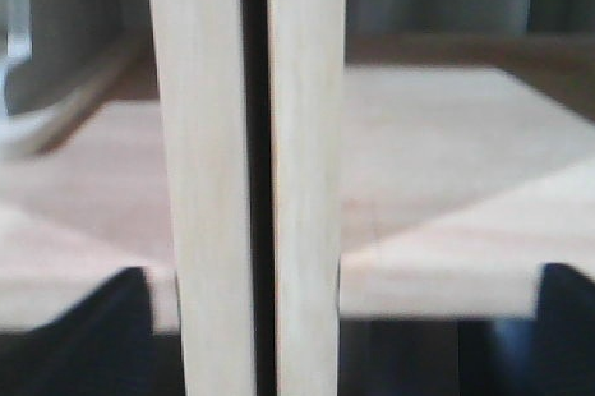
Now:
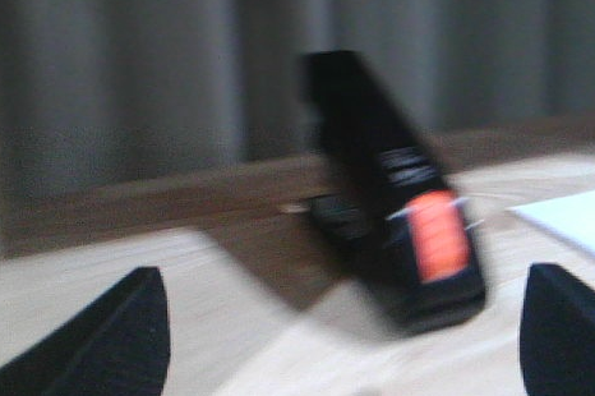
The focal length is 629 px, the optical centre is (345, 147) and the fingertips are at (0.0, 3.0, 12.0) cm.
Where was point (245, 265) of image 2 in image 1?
[562, 101]
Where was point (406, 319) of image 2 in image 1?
out of view
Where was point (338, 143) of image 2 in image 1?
out of view
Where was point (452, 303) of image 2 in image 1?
out of view
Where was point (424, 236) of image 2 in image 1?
out of view
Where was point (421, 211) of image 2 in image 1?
out of view
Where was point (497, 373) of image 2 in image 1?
out of view
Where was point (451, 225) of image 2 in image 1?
out of view
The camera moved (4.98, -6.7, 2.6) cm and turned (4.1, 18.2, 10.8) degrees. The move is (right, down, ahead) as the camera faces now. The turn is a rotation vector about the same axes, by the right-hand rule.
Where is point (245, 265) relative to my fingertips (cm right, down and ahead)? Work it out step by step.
Same point in image 1: (562, 101)
Lens distortion: small
Corrected for the turn = (562, 101) rotated by (-4.1, -18.2, -10.8) degrees = (347, 128)
Shift in y = 128 - 265 = -137 px
Pixels from centre = 128 - 147 = -19 px
Depth = (focal length * move down - pixels from centre * move ahead) / shift = (629 * (-6.7) - (-19) * 2.6) / (-137) = (-4214.3 - (-49.4)) / (-137) = -4164.9 / (-137) = 30.4 cm
Right of the camera = (x - centre x) * depth / focal length = (245 - 345) * 30.4 / 629 = -4.8 cm
Down from the camera = (y - centre y) * depth / focal length = (265 - 147) * 30.4 / 629 = 5.7 cm
Offset = (right, down, depth) - fingertips = (-4.8, 5.7, 30.4) - (0.0, 3.0, 12.0) = (-4.8, 2.7, 18.4) cm
Is that point where the fingertips would close? no
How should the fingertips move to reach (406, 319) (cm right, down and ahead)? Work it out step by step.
Same point in image 1: out of view, so can't triangulate
Estimated depth: about 23.6 cm
Right of the camera = (x - centre x) * depth / focal length = (406 - 345) * 23.6 / 629 = 2.3 cm
Down from the camera = (y - centre y) * depth / focal length = (319 - 147) * 23.6 / 629 = 6.5 cm
Offset = (right, down, depth) - fingertips = (2.3, 6.5, 23.6) - (0.0, 3.0, 12.0) = (2.3, 3.5, 11.6) cm
Is that point where the fingertips would close? no
